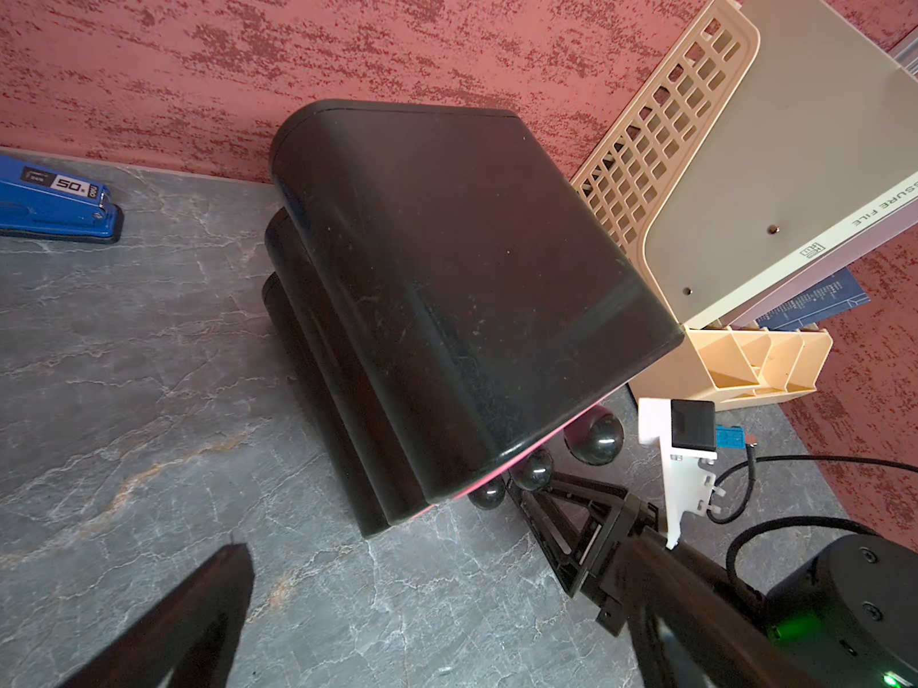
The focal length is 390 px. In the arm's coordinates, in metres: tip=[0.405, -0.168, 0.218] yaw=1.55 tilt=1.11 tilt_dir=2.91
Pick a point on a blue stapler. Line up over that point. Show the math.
Blue stapler: at (8, 197)
Where the gripper would land: (314, 599)
Offset right in the image ≈ -0.250 m
Offset up in the image ≈ 0.218 m
Image right, in the arm's axes = (cos(yaw), sin(yaw)) = (cos(1.55), sin(1.55)) = (0.021, 1.000)
Image up, in the arm's axes = (-sin(yaw), cos(yaw)) = (-1.000, 0.021)
Move = offset right × image right + offset up × image up = -0.250 × (0.021, 1.000) + 0.218 × (-1.000, 0.021) = (-0.223, -0.245) m
Target = tip + move = (0.405, -0.168) + (-0.223, -0.245) = (0.182, -0.413) m
Length of the move = √((-0.223)² + (-0.245)²) = 0.331 m
Lined up to begin with (within 0.02 m)? 0.331 ≥ 0.02, so no
